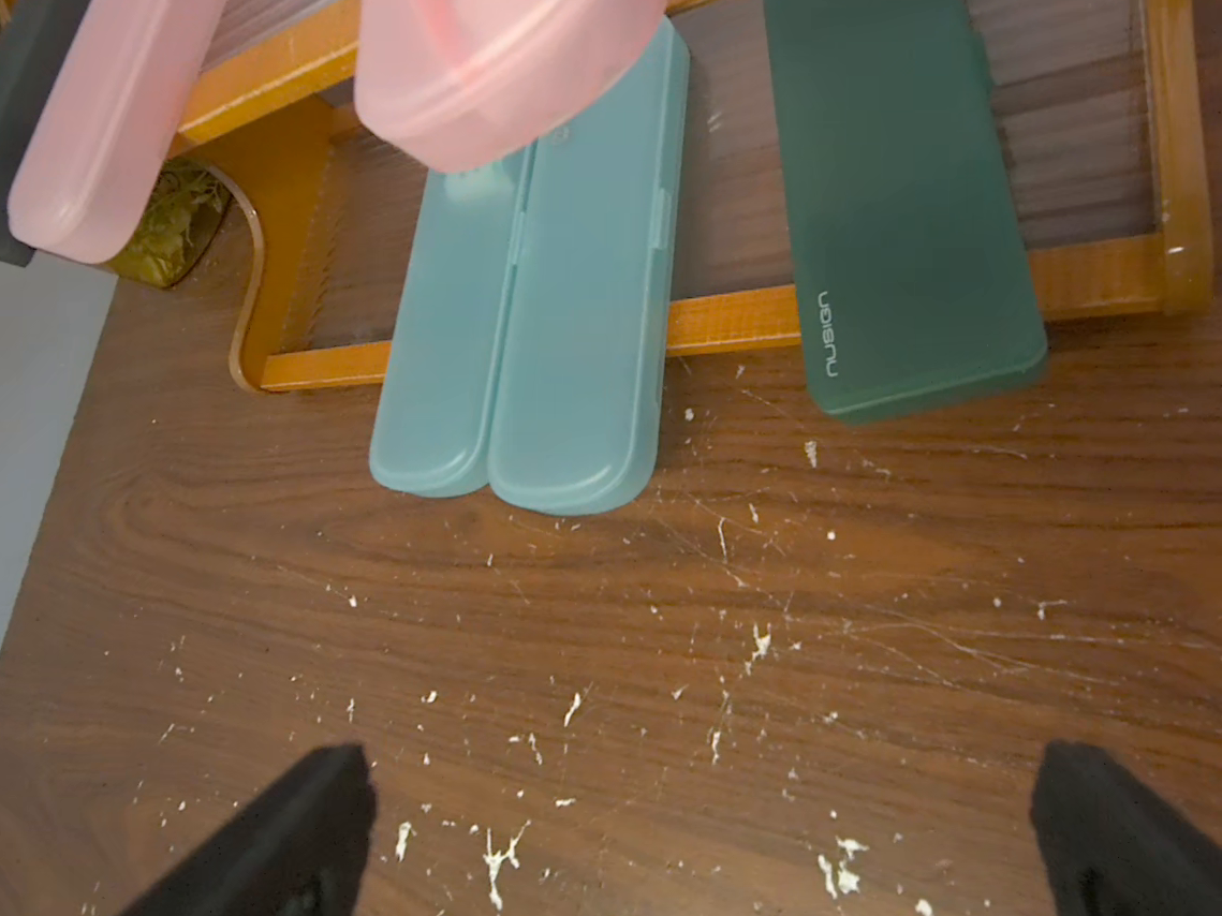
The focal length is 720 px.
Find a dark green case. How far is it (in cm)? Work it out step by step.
Location: (909, 253)
Edge pixels: (782, 155), (992, 110)
Size in pixels = sqrt((992 - 782)^2 + (155 - 110)^2) = 215 px
Real size ≈ 6.8 cm
Distance = focal length * real size / size in pixels = 720 * 6.8 / 215 = 22.8 cm
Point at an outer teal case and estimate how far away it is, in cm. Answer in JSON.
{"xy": [587, 334], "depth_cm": 29.3}
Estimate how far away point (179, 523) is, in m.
0.511
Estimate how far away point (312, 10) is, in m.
0.233
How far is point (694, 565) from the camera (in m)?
0.284
